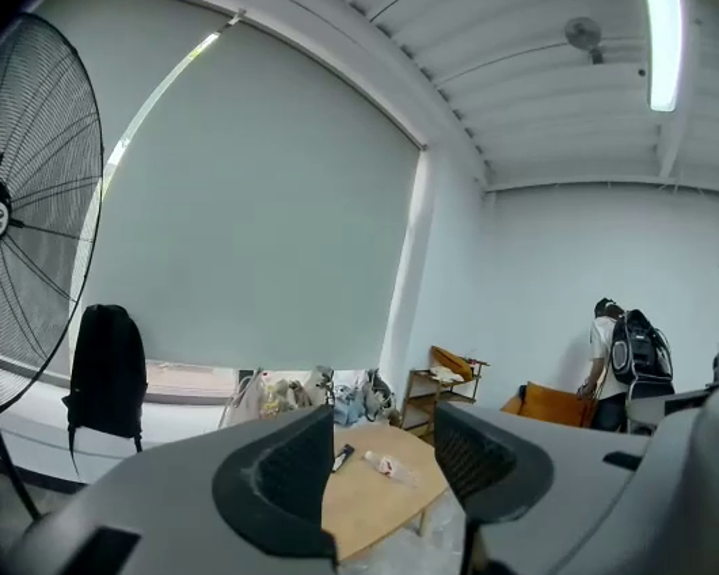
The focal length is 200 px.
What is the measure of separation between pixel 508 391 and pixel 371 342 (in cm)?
141.5

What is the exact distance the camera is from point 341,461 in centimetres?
60.6

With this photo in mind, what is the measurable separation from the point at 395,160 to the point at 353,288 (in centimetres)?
102.8

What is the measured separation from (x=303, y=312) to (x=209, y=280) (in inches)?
18.70

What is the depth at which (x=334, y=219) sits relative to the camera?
3.787 feet

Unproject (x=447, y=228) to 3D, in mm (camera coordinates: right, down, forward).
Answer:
(693, -488, 1539)

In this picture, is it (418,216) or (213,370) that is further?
(418,216)

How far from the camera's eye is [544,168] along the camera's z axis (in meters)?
1.513

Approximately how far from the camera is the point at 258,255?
0.926 meters

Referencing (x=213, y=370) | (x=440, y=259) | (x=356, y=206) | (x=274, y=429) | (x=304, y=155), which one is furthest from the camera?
(x=440, y=259)

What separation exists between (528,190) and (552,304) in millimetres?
1302

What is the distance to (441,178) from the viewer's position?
1.487m

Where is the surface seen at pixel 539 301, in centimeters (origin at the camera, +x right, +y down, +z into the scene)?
(164.9, 9.9, 147.6)

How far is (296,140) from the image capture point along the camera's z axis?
0.974 metres

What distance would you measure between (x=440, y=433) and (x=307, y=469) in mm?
61

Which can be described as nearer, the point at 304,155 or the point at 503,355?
the point at 304,155

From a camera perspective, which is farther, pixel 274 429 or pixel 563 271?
pixel 563 271

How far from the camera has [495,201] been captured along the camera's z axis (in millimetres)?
1999

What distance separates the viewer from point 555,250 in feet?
4.754

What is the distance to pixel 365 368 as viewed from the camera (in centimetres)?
134.3

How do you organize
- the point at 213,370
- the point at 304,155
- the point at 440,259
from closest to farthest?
the point at 213,370 < the point at 304,155 < the point at 440,259

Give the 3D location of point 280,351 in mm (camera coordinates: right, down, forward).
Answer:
(-413, 325, 999)

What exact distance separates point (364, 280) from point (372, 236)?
292 millimetres
